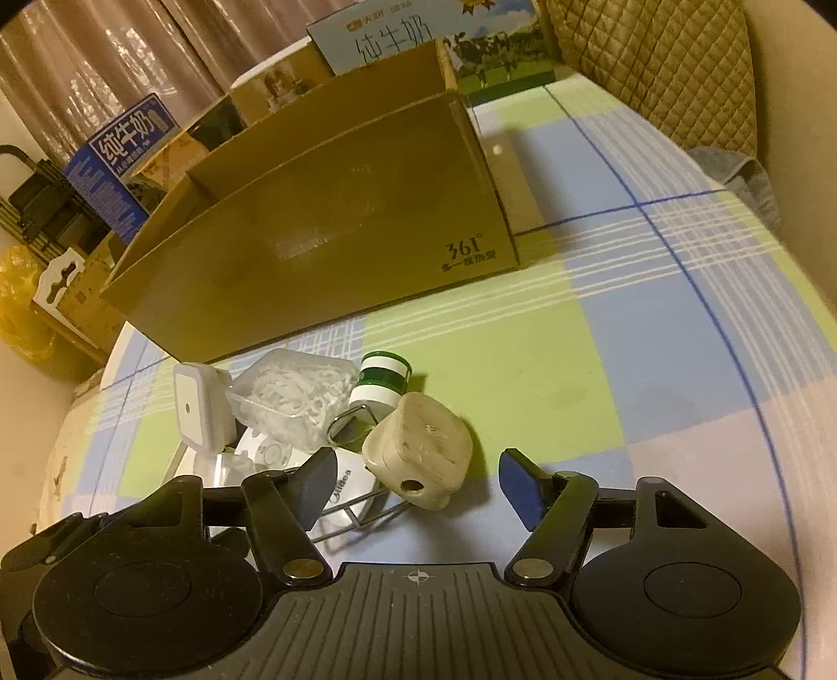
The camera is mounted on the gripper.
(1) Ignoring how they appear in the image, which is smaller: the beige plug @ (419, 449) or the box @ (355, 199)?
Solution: The beige plug
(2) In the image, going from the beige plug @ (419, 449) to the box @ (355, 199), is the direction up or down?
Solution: Up
